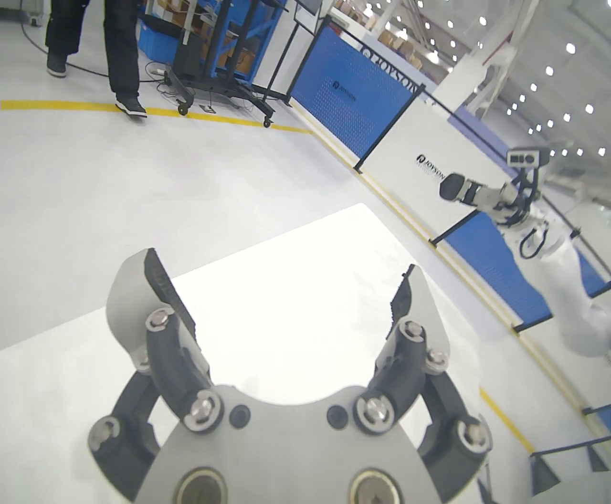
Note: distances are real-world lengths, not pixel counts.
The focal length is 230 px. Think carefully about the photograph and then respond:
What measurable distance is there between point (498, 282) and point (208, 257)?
11.205 ft

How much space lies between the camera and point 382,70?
2.629 meters

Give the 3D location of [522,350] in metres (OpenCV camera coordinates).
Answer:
(2.641, 1.081, 2.418)

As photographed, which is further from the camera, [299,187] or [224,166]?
[299,187]

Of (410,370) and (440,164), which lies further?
(440,164)

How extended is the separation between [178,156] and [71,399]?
1.556 meters

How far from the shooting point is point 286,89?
3.366 metres

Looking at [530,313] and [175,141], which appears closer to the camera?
[175,141]

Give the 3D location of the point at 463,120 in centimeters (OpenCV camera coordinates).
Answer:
(187.2, -147.2, 236.6)

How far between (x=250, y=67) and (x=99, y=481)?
11.279 ft

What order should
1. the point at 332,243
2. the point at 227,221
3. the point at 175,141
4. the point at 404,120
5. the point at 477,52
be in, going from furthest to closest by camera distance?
the point at 477,52 > the point at 404,120 > the point at 175,141 > the point at 227,221 > the point at 332,243

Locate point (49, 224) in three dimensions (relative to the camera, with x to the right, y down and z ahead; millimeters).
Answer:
(-913, -119, 801)

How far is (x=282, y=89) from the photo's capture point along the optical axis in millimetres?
3322

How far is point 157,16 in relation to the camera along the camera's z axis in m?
2.302

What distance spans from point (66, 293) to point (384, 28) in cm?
500.9

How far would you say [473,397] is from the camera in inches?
20.50

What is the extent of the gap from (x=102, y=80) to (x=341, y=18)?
10.191 feet

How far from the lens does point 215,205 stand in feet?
4.373

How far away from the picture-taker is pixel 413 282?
0.105 metres

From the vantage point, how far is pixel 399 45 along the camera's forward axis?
10.760 ft

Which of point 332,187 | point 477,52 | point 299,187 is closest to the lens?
point 299,187

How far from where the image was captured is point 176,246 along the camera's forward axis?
1039 mm

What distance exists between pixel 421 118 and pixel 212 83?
2300 millimetres
